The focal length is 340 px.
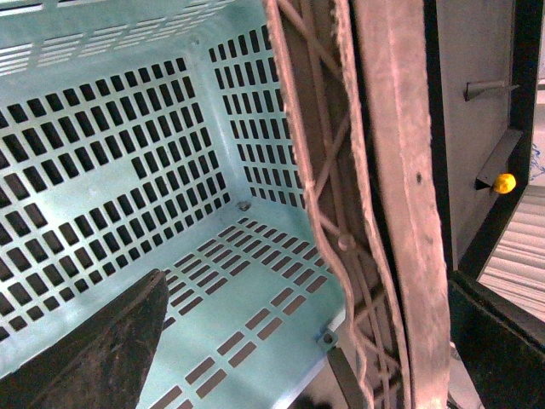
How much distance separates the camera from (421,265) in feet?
0.247

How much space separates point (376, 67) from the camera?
6.3 centimetres

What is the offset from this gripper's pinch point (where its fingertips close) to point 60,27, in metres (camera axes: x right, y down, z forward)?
(-0.127, -0.122, 0.085)

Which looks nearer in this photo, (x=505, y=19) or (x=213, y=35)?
(x=213, y=35)

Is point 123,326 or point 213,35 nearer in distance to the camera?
point 123,326

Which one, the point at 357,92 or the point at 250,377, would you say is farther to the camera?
the point at 250,377

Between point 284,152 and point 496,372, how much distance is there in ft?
0.962

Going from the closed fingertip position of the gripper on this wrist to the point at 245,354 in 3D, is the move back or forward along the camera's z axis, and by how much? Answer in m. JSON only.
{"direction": "forward", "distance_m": 0.163}

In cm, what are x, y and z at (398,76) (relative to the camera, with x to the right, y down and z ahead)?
(2.4, -2.5, 6.5)

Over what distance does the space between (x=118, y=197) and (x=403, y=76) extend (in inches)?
12.58

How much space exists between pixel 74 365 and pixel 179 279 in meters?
0.296

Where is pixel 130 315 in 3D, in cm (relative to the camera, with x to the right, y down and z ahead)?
(-3.3, 2.5, 7.8)

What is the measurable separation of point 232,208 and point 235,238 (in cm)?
4.9

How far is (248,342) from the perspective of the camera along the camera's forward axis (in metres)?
0.273

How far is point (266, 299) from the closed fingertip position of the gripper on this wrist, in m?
0.215

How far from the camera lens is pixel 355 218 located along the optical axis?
0.247 feet

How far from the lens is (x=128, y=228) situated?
34.3 cm

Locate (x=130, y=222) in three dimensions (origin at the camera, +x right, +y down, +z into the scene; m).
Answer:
(-0.144, 0.015, 0.344)

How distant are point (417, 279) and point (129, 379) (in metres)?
0.070

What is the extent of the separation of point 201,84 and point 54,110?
0.471 ft

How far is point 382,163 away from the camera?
6.9cm

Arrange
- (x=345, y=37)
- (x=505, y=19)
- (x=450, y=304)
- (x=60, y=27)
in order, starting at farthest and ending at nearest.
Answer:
(x=505, y=19) → (x=60, y=27) → (x=450, y=304) → (x=345, y=37)

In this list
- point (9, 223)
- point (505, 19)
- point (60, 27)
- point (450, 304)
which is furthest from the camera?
point (505, 19)

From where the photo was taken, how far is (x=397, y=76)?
0.212 ft

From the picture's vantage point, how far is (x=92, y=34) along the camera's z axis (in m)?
0.221

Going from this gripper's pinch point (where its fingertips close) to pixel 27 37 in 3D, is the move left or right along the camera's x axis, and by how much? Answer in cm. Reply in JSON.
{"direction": "left", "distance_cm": 14.2}

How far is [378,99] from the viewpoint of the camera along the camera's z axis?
2.56 inches
